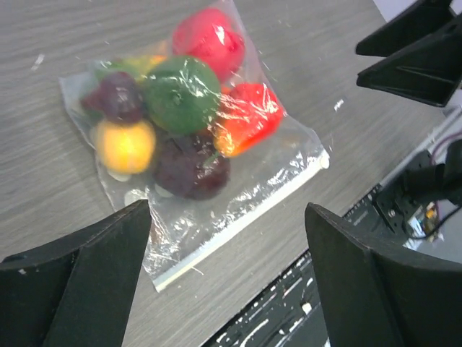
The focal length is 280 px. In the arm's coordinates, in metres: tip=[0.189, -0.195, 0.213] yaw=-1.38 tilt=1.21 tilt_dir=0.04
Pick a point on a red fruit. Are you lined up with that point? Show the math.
Red fruit: at (206, 36)
Going straight down, the gripper lands at: (161, 236)
Error right in the image ≈ 0.007 m
Error up in the image ≈ 0.183 m
Image right, in the arm's axes = (cos(yaw), sin(yaw)) = (cos(-1.38), sin(-1.38)) = (0.190, -0.982)
Image up, in the arm's axes = (-sin(yaw), cos(yaw)) = (0.982, 0.190)
Move = error right × image right + error up × image up = 0.007 × (0.190, -0.982) + 0.183 × (0.982, 0.190) = (0.181, 0.028) m
Goal = tip + move = (0.189, -0.195) + (0.181, 0.028) = (0.370, -0.167) m
Length of the move = √(0.181² + 0.028²) = 0.183 m
Lined up (within 0.02 m)? 0.183 ≥ 0.02, so no
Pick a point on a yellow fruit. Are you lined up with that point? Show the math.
Yellow fruit: at (125, 147)
Going straight down, the gripper lands at: (161, 236)
Error right in the image ≈ -0.052 m
Error up in the image ≈ 0.076 m
Image right, in the arm's axes = (cos(yaw), sin(yaw)) = (cos(-1.38), sin(-1.38)) = (0.190, -0.982)
Image up, in the arm's axes = (-sin(yaw), cos(yaw)) = (0.982, 0.190)
Move = error right × image right + error up × image up = -0.052 × (0.190, -0.982) + 0.076 × (0.982, 0.190) = (0.065, 0.066) m
Goal = tip + move = (0.189, -0.195) + (0.065, 0.066) = (0.254, -0.129) m
Length of the move = √(0.065² + 0.066²) = 0.093 m
Lined up (within 0.02 m)? 0.093 ≥ 0.02, so no
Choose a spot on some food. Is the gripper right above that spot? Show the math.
Food: at (191, 171)
Going straight down, the gripper lands at: (161, 236)
Error right in the image ≈ 0.014 m
Error up in the image ≈ 0.060 m
Image right, in the arm's axes = (cos(yaw), sin(yaw)) = (cos(-1.38), sin(-1.38)) = (0.190, -0.982)
Image up, in the arm's axes = (-sin(yaw), cos(yaw)) = (0.982, 0.190)
Move = error right × image right + error up × image up = 0.014 × (0.190, -0.982) + 0.060 × (0.982, 0.190) = (0.062, -0.002) m
Goal = tip + move = (0.189, -0.195) + (0.062, -0.002) = (0.251, -0.197) m
Length of the move = √(0.062² + (-0.002)²) = 0.062 m
Lined up (within 0.02 m)? 0.062 ≥ 0.02, so no
